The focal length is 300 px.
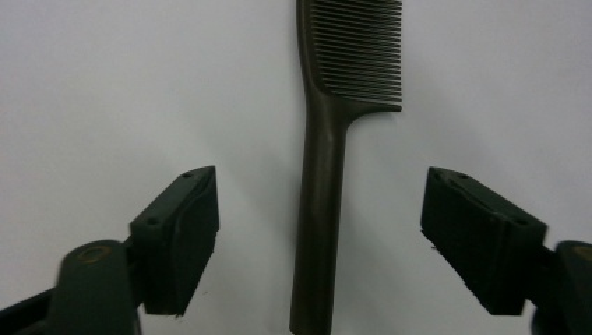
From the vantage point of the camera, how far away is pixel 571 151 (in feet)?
0.499

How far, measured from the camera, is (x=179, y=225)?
67 millimetres

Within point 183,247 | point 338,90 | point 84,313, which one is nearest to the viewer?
point 84,313

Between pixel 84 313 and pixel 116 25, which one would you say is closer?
pixel 84 313

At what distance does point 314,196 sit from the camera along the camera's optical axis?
13.0cm

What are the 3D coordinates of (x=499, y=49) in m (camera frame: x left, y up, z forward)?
(-0.101, 0.059, 0.150)

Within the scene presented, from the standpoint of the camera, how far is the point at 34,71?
0.459 ft

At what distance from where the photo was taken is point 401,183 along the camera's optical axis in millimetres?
148

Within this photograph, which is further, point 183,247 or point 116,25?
point 116,25

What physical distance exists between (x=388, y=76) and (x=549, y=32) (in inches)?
3.44

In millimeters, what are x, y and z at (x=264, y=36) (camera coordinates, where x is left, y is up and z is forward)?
(15, 62, 145)

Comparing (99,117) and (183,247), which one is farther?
(99,117)

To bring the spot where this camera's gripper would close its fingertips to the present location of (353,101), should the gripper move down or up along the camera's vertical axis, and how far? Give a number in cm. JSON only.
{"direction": "up", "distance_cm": 3.6}

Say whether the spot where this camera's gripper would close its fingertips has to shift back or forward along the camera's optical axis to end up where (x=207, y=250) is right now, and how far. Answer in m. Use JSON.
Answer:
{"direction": "back", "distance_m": 0.030}

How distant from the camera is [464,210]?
0.079 metres

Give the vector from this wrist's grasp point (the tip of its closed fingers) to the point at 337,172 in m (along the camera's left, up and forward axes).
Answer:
(-0.009, 0.004, 0.020)

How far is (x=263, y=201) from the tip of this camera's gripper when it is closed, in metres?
0.042

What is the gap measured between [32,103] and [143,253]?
128 millimetres

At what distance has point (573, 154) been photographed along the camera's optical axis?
152 millimetres

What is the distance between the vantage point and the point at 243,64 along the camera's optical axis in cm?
14.4

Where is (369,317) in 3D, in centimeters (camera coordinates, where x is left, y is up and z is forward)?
(-3.6, -7.3, 14.7)

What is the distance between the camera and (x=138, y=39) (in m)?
0.142

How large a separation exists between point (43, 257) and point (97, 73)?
8.9cm

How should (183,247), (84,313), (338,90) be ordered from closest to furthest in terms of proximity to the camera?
(84,313), (183,247), (338,90)

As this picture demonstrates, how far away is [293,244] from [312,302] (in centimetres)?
2.8

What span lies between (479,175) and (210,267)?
0.456 ft

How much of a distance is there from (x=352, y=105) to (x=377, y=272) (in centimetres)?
8.1
